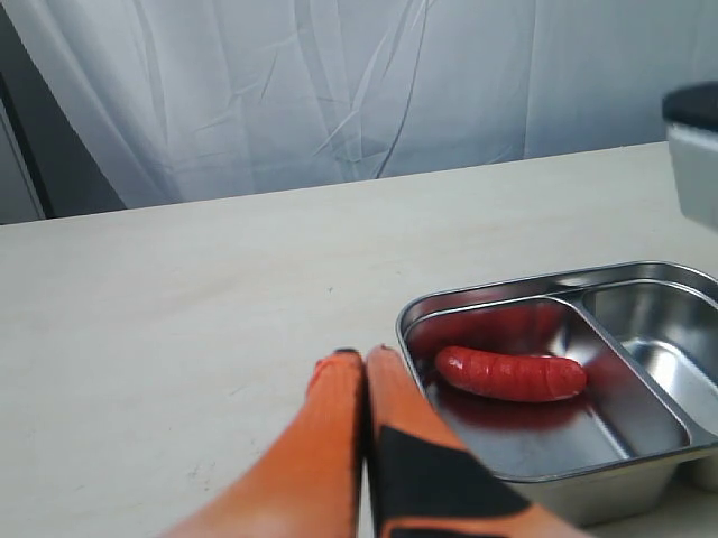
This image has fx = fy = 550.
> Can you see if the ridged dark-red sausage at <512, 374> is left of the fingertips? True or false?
false
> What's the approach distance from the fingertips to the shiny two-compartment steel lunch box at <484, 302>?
about 235 mm
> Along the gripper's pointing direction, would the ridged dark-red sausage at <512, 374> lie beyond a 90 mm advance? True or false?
true
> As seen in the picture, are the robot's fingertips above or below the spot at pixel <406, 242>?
below
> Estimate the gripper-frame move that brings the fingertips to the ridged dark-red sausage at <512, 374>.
right by 96 mm, then down by 128 mm, then forward by 198 mm
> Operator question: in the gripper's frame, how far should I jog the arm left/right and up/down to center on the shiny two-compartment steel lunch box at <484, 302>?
right by 84 mm, then down by 96 mm
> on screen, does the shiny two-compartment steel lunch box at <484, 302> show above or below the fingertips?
above
